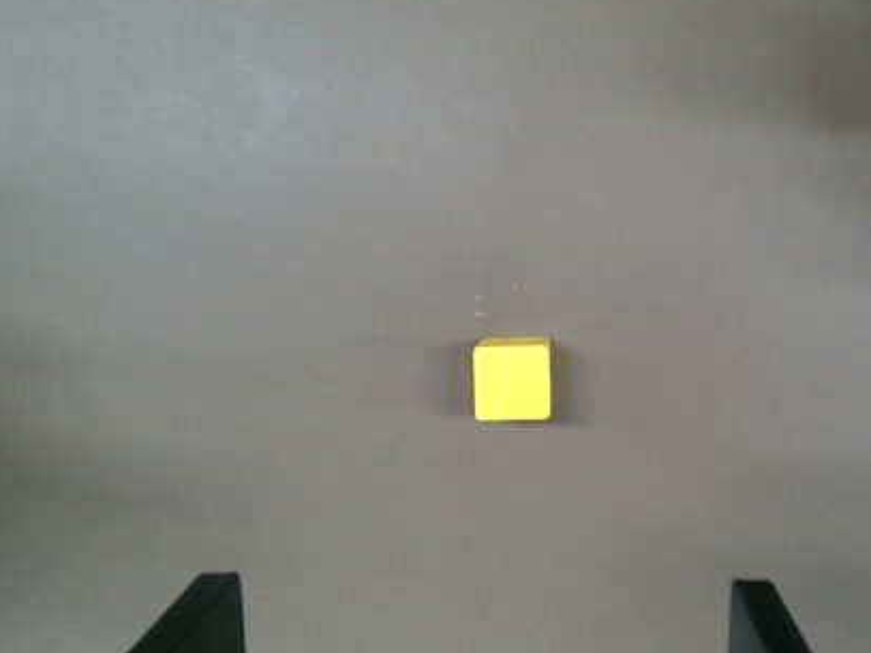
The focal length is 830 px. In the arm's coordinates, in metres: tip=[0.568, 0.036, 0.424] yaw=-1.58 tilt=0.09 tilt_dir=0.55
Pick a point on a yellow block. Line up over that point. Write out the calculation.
Yellow block: at (512, 369)
Where the gripper would land: (557, 358)
Gap right in the image ≈ -0.028 m
Gap up in the image ≈ -0.001 m
Image right, in the arm's axes = (cos(yaw), sin(yaw)) = (cos(-1.58), sin(-1.58)) = (-0.009, -1.000)
Image up, in the arm's axes = (-sin(yaw), cos(yaw)) = (1.000, -0.009)
Move = gap right × image right + gap up × image up = -0.028 × (-0.009, -1.000) + (-0.001) × (1.000, -0.009) = (-0.001, 0.028) m
Target = tip + move = (0.568, 0.036) + (-0.001, 0.028) = (0.567, 0.064) m
Length of the move = √((-0.001)² + 0.028²) = 0.028 m
Lined up to begin with (within 0.02 m)? 0.028 ≥ 0.02, so no
